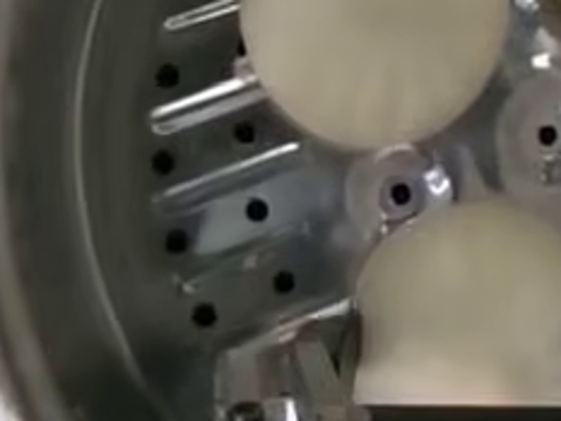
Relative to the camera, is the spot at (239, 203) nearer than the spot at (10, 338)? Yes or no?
no
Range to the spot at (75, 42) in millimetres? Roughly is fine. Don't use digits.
two hundred twenty-one millimetres
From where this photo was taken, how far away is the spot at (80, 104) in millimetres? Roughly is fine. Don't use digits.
two hundred twenty-seven millimetres
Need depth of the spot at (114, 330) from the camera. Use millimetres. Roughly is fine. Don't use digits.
two hundred thirty-four millimetres
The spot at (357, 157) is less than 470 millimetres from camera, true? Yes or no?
yes
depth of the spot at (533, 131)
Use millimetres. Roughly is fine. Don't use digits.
two hundred forty millimetres
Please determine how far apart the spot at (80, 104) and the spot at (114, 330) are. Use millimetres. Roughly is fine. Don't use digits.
sixty-three millimetres
